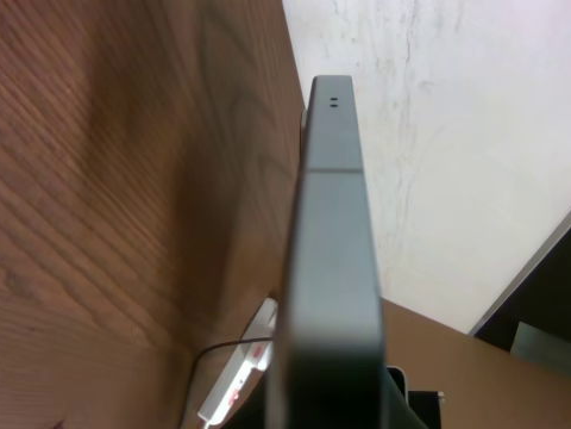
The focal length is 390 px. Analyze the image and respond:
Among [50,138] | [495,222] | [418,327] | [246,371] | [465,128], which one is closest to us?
[50,138]

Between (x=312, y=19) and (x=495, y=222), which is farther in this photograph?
(x=495, y=222)

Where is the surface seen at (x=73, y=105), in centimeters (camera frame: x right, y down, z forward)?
(-13.5, -7.0, 26.1)

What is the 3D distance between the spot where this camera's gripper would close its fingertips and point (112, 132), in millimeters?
256

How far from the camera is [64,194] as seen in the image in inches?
11.02

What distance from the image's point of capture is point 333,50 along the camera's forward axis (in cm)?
42.0

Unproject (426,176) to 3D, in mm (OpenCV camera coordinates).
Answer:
(194, -52, 517)

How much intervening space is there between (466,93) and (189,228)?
0.314 meters

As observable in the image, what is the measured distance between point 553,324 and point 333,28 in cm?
87.4

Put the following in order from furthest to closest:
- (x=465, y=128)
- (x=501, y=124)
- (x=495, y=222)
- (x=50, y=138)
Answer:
(x=495, y=222) > (x=465, y=128) > (x=501, y=124) > (x=50, y=138)

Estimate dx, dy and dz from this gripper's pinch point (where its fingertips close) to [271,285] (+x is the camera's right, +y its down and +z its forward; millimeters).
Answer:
(-30, 87, 570)

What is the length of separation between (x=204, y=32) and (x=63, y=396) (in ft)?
1.090

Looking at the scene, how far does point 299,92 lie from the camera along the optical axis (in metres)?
0.498

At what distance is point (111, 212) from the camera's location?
32.0 centimetres

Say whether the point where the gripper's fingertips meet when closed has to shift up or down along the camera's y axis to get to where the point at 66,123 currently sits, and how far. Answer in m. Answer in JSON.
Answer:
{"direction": "up", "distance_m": 0.092}

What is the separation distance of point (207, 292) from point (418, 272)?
49.0 cm

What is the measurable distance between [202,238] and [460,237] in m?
0.407

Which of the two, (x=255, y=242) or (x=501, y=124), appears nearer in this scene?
(x=501, y=124)

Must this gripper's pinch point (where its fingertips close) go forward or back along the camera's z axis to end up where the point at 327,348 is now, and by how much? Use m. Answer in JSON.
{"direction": "back", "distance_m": 0.039}

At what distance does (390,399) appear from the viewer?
61mm

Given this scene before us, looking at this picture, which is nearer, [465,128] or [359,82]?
[465,128]

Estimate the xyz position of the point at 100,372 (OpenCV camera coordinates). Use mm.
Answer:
(-173, 148, 379)

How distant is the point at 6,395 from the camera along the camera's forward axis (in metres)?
0.302

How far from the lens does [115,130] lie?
29.5cm

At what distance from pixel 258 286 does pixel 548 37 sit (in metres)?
0.487

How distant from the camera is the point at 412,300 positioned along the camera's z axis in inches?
37.88

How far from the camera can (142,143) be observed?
1.046 feet
